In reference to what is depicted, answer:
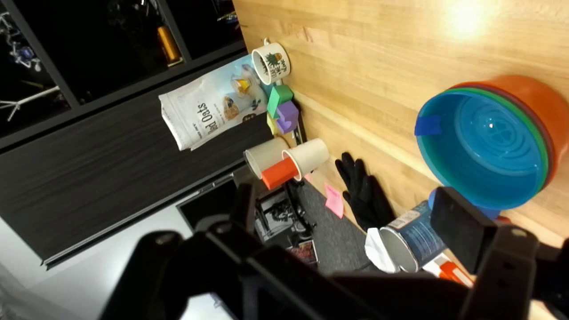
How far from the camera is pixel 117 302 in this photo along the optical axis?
79 millimetres

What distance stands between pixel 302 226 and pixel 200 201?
1.46 meters

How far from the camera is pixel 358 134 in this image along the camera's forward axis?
595 millimetres

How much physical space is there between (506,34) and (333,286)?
1.026 feet

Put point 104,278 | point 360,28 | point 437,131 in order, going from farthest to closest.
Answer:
1. point 104,278
2. point 360,28
3. point 437,131

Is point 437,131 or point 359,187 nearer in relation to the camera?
point 437,131

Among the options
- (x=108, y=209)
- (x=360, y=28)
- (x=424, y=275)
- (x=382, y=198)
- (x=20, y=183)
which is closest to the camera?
(x=424, y=275)

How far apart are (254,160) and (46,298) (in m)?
4.29

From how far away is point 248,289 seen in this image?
94mm

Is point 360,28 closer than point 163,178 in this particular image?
Yes

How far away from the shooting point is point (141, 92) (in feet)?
3.51

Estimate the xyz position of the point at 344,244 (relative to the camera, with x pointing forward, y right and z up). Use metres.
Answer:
(3.411, 0.626, -0.882)

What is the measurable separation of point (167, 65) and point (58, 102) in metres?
0.38

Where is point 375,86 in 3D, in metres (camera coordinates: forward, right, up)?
(0.481, 0.134, 0.109)

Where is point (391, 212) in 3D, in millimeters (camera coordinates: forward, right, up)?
(624, 204, -101)

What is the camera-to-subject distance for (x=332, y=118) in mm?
653

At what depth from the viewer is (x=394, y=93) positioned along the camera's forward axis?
454 millimetres

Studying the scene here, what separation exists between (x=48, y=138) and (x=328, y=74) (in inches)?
35.76

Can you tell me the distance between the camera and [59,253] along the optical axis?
3.772 feet

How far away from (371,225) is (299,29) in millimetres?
397

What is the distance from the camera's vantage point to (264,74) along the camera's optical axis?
29.32 inches

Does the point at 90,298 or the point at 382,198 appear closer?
the point at 382,198

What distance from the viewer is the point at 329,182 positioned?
84.8 cm
